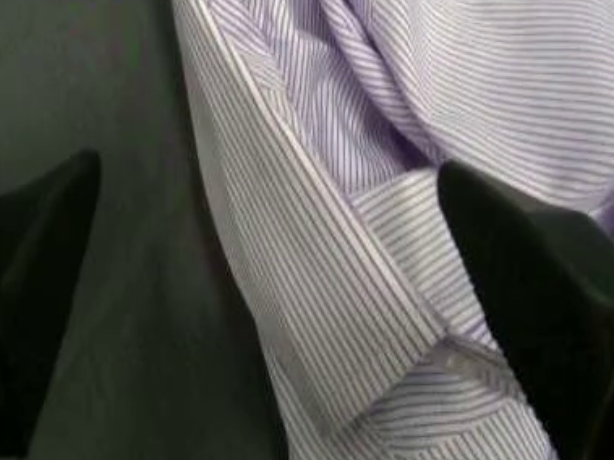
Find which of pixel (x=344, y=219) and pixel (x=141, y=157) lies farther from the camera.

pixel (x=141, y=157)

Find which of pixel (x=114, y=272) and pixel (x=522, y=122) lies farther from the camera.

pixel (x=522, y=122)

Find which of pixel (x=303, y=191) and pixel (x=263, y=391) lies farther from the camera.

pixel (x=263, y=391)

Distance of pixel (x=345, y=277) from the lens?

15.1cm

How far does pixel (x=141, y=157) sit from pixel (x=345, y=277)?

7.8cm

